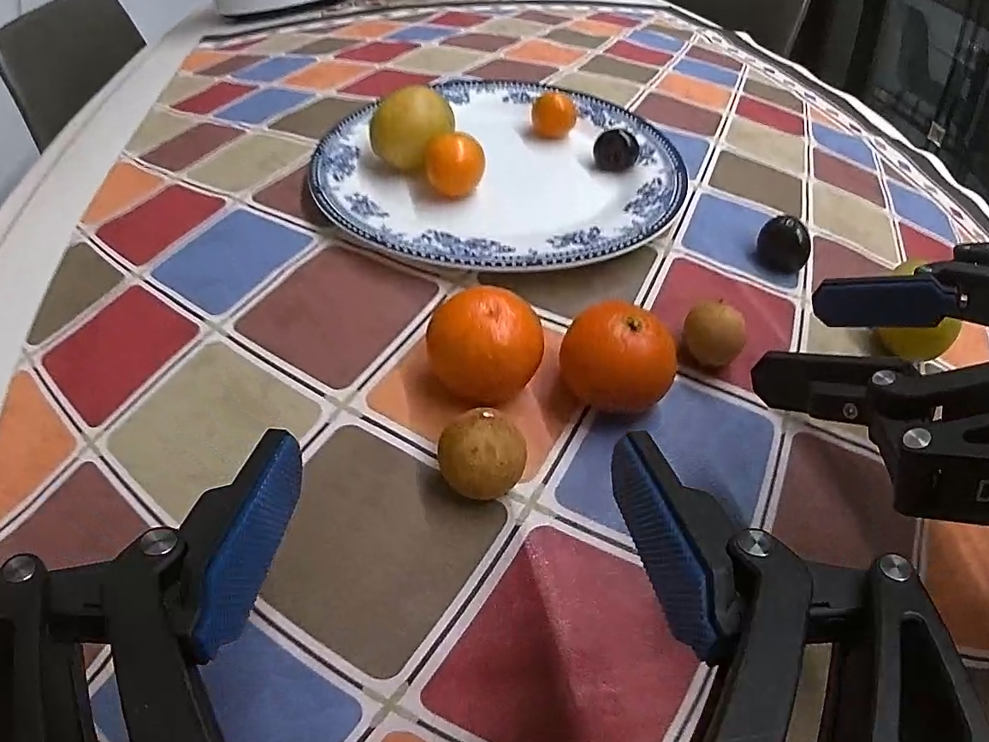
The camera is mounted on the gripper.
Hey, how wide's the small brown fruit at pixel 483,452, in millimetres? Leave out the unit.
26
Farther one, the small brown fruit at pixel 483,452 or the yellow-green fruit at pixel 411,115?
yellow-green fruit
